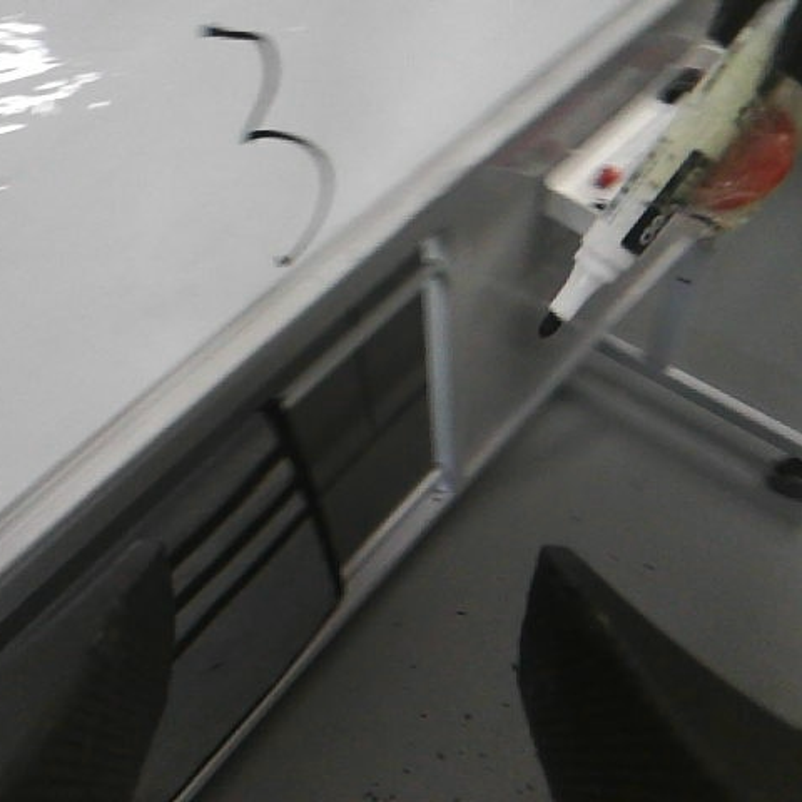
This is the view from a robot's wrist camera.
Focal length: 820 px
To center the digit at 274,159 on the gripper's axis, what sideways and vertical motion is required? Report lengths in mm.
Left: 28 mm, up: 32 mm
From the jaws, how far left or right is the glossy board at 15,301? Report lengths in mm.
Left: 117 mm
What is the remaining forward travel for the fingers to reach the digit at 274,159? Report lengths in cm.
26.1 cm
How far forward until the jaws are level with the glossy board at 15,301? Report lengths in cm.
19.2 cm
